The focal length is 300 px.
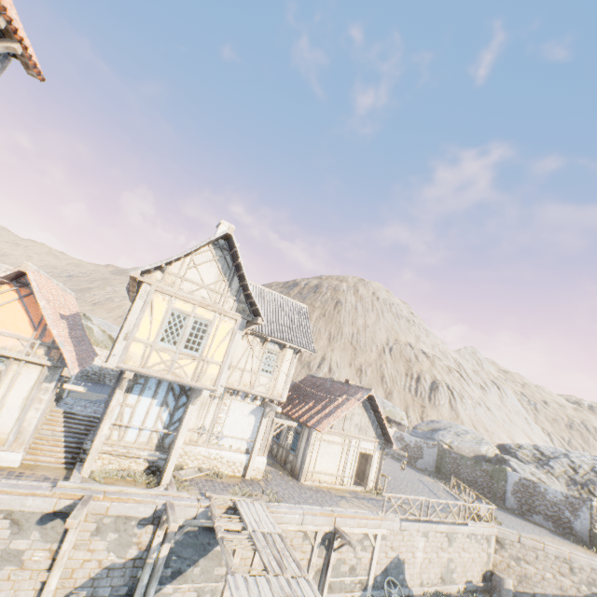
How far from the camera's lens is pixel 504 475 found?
1053 inches

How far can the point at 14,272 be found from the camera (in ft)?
31.8

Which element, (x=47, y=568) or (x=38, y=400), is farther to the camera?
(x=38, y=400)

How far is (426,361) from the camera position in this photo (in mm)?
74812

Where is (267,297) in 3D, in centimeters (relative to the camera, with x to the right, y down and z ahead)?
(-189, -8, 1808)

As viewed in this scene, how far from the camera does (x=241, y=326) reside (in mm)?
12312

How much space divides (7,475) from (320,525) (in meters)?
11.6

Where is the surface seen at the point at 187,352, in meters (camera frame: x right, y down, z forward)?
(-4.15, 2.01, 11.20)

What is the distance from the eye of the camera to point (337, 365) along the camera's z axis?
6650 cm

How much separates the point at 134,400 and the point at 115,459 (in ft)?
7.20

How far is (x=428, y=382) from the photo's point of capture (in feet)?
213

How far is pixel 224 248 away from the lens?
12.2 metres

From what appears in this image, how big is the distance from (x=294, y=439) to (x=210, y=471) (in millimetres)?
6126

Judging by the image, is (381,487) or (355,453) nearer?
(355,453)

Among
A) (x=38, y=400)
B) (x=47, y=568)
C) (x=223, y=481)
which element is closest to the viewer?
(x=47, y=568)

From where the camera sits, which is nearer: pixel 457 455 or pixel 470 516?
pixel 470 516

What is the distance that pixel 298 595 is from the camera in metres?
7.44

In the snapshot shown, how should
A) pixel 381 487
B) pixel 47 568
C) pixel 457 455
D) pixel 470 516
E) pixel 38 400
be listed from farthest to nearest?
pixel 457 455, pixel 381 487, pixel 470 516, pixel 38 400, pixel 47 568

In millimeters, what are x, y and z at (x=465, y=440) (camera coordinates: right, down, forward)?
(19018, 16248, 34094)

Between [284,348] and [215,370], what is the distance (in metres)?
5.34

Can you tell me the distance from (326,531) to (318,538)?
43 centimetres

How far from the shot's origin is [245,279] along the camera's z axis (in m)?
11.8

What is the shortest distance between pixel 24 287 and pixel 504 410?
321ft
